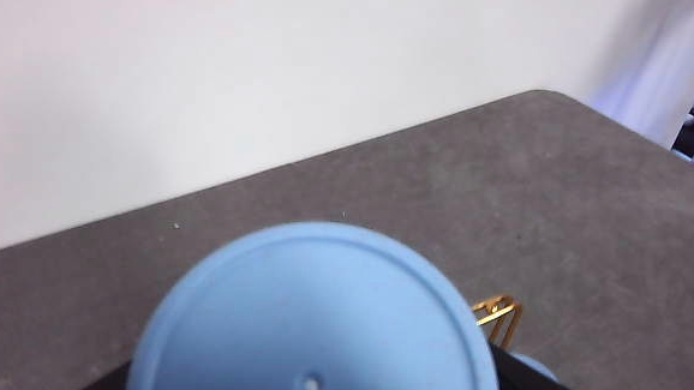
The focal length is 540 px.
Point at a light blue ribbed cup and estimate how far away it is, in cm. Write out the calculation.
Location: (312, 385)
Endpoints: (130, 374), (494, 374)
Size in the image = 494 − 130 = 364 px
True size ≈ 5.8 cm
Depth = focal length × true size / size in the image = 540 × 5.8 / 364 = 8.6 cm
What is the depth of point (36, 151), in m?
0.60
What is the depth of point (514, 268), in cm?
65.4
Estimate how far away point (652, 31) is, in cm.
110.0
